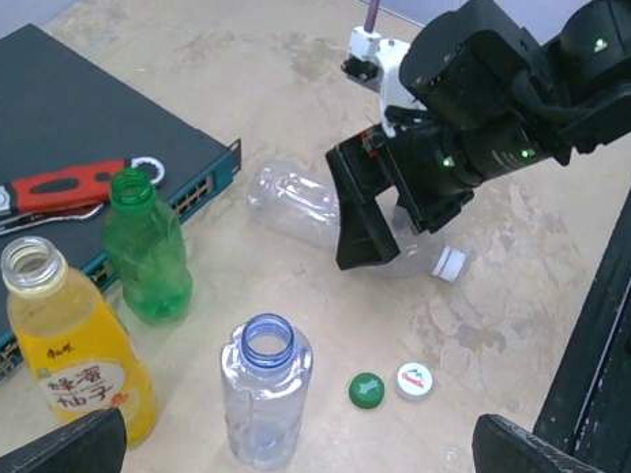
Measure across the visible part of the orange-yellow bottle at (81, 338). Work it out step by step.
True size ≈ 5.5 cm
Edges: (31, 367), (116, 319)
Size in the image = √((116 - 31)² + (367 - 319)²) = 98 px
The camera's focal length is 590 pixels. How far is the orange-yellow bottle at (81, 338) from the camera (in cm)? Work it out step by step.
Depth = focal length · true size / size in the image = 590 · 5.5 / 98 = 33.1 cm
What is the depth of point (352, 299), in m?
0.559
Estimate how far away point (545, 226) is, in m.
0.629
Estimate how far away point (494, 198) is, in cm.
64.0
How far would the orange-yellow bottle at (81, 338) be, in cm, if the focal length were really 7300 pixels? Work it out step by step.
Depth = focal length · true size / size in the image = 7300 · 5.5 / 98 = 409.7 cm
